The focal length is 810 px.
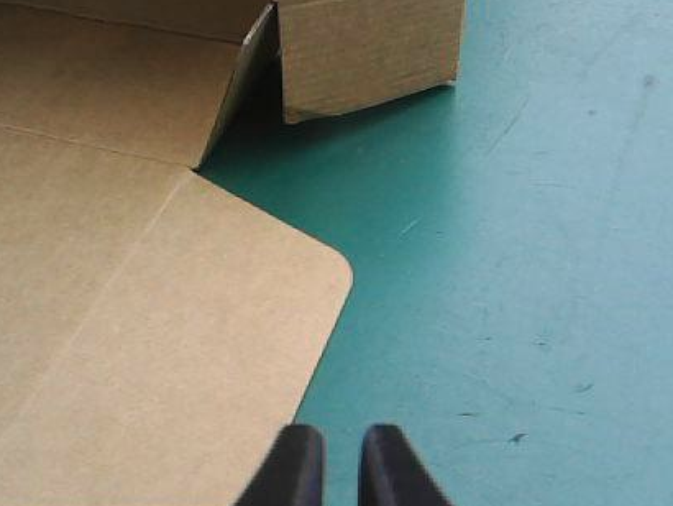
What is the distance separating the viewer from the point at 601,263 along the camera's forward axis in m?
0.334

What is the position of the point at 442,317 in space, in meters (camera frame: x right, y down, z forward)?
(0.042, 0.026, 0.321)

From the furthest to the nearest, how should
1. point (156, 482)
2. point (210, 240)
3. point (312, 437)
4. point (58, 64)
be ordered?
point (58, 64) > point (210, 240) > point (156, 482) > point (312, 437)

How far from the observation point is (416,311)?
324 millimetres

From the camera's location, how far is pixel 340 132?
396mm

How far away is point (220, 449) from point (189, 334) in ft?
0.173

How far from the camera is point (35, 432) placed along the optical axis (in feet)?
0.969

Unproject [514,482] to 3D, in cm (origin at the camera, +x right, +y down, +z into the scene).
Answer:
(6.0, 7.8, 27.5)

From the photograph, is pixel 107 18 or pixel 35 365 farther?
pixel 107 18

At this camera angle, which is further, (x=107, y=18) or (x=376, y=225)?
(x=107, y=18)

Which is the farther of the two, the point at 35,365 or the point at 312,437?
the point at 35,365

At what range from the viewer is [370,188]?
37.0 cm

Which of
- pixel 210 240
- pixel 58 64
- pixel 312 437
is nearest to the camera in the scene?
pixel 312 437

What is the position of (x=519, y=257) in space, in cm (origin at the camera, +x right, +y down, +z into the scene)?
(7.6, 0.2, 33.9)

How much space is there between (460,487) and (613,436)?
0.057 metres

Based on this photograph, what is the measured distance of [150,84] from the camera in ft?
1.395

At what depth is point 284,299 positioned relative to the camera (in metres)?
0.329

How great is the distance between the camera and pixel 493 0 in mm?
462

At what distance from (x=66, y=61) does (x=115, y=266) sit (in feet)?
0.506

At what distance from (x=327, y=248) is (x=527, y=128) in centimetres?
12.0

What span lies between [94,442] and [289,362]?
7.6 centimetres

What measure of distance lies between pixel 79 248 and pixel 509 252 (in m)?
0.185

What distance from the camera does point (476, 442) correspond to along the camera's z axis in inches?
11.23
